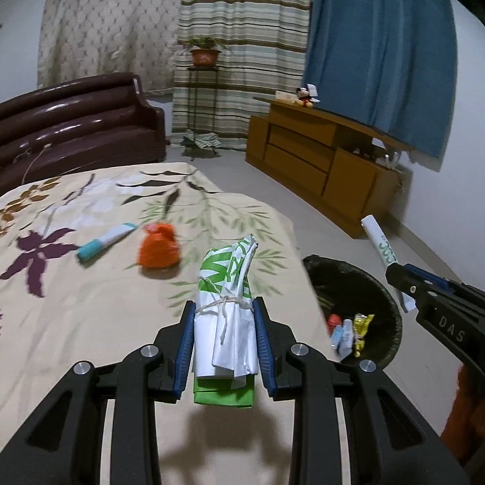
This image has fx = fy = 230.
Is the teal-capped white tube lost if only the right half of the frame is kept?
yes

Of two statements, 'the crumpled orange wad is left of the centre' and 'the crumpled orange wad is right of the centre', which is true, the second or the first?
the first

